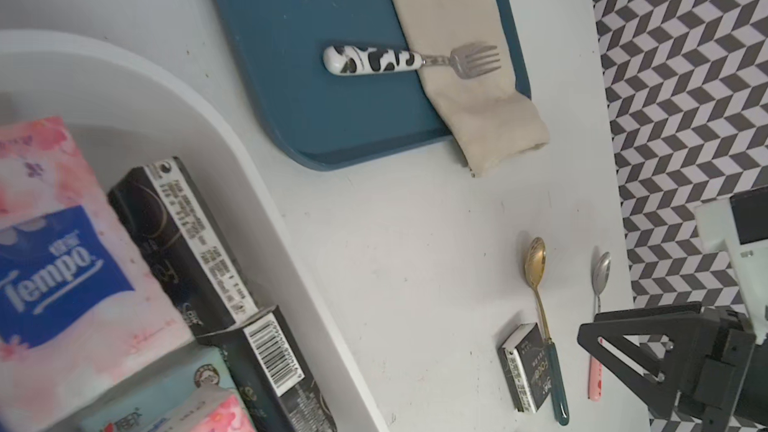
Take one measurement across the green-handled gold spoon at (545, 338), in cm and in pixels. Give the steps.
Actual span: about 17.1 cm
Edge pixels: (532, 242), (557, 420)
Span in the image = sqrt((557 - 532)^2 + (420 - 242)^2) = 180 px
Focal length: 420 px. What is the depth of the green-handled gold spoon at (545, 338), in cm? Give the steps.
Distance from the camera = focal length * actual span / span in the image = 420 * 17.1 / 180 = 39.9 cm
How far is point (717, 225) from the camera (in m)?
0.27
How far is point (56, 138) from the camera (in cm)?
12.1
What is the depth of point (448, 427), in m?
0.32
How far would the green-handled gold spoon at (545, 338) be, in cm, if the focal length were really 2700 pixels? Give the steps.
Distance from the camera = focal length * actual span / span in the image = 2700 * 17.1 / 180 = 256.5 cm
